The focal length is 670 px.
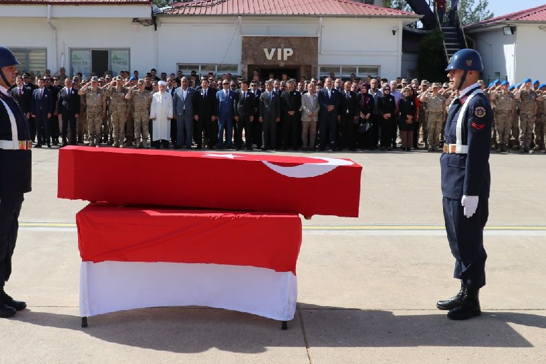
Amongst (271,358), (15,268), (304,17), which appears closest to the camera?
(271,358)

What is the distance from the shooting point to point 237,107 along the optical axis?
1798 centimetres

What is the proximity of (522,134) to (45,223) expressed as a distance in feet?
48.8

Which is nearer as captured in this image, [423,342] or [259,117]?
[423,342]

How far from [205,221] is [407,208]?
5.52m

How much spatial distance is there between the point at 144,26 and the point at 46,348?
21.2 metres

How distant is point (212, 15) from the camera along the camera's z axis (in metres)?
24.1

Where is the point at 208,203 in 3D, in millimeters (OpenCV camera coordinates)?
(-473, 156, 4860)

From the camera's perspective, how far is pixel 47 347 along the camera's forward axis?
4.47 metres

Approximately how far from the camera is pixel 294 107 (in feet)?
58.6

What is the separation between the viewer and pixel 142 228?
15.4 feet

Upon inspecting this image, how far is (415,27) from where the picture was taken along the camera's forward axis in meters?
36.6

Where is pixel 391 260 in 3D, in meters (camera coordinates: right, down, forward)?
(1.19, 0.79, 6.75)

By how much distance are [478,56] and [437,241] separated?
2824 mm

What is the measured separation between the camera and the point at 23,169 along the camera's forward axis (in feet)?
16.9

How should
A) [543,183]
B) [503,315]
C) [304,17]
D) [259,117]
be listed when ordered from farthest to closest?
[304,17]
[259,117]
[543,183]
[503,315]

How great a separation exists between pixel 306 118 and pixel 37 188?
8872 millimetres

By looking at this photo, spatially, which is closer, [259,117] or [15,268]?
[15,268]

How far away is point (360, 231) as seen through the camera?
8.05m

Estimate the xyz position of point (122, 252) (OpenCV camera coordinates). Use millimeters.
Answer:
(-1074, 501, 4752)

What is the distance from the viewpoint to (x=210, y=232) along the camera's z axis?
4712mm

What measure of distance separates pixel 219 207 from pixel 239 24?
2054 cm

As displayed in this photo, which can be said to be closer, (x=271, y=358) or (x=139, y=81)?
(x=271, y=358)
